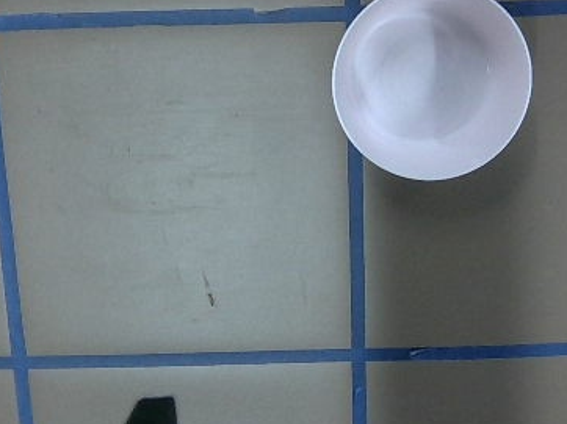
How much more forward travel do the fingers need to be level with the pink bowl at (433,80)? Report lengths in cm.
Close to 32.2cm.
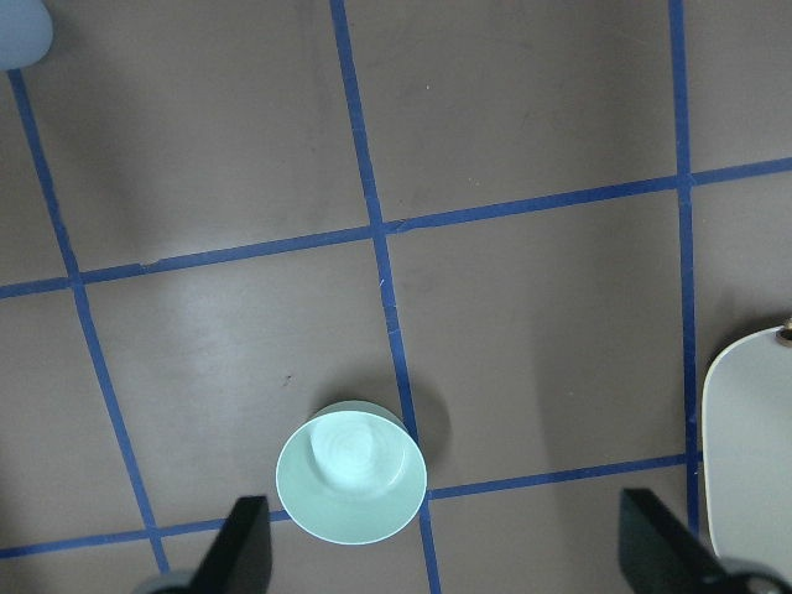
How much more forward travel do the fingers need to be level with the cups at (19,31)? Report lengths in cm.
Close to 22.5cm.
